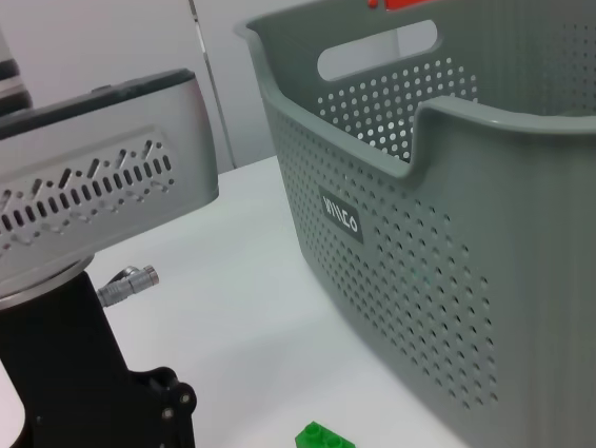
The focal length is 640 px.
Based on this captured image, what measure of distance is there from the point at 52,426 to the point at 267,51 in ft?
1.016

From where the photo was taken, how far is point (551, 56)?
0.501 meters

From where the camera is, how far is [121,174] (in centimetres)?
22.3

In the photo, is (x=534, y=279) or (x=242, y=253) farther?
(x=242, y=253)

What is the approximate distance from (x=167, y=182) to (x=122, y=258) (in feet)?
1.268

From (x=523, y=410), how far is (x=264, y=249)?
33.0 centimetres

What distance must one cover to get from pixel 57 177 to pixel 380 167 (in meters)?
0.132

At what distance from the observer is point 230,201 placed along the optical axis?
2.180ft

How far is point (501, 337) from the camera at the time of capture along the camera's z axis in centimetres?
25.2

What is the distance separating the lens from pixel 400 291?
32.2 centimetres

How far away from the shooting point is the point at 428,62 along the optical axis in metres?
0.529

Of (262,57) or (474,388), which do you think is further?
(262,57)

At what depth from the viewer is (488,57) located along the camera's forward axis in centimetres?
53.0

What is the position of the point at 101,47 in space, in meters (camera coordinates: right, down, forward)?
(-0.222, -0.200, 0.736)

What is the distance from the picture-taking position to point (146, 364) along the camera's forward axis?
44.9 centimetres

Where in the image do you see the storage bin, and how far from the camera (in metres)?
(480,237), 0.238 metres

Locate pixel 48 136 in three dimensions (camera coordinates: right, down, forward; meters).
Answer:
(-0.080, -0.028, 0.208)

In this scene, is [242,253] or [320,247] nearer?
[320,247]
